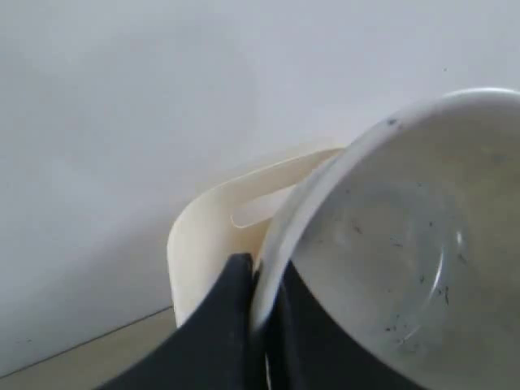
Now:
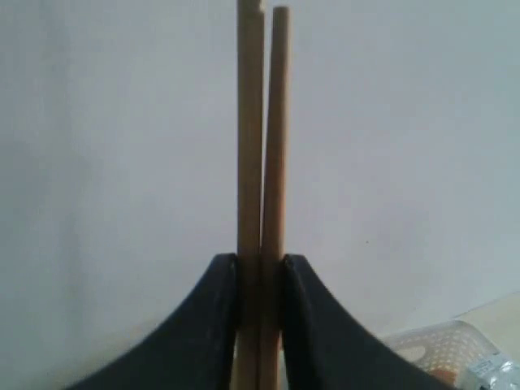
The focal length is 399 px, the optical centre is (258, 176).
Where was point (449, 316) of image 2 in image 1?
out of view
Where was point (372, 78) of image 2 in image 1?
out of view
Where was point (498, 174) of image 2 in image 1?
out of view
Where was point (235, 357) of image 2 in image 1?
moved
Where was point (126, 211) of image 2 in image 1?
[145, 57]
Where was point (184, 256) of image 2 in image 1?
[224, 105]
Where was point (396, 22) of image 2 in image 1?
out of view
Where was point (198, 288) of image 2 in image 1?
on the gripper
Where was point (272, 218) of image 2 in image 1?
moved
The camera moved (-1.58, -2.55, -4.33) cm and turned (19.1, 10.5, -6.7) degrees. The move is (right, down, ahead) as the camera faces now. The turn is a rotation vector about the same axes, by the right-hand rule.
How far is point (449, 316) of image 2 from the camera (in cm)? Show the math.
Same point in image 1: out of view, so can't triangulate
Depth by eye: about 53.8 cm
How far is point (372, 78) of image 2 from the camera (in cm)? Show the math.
Same point in image 1: out of view, so can't triangulate
Depth by eye: about 31.9 cm
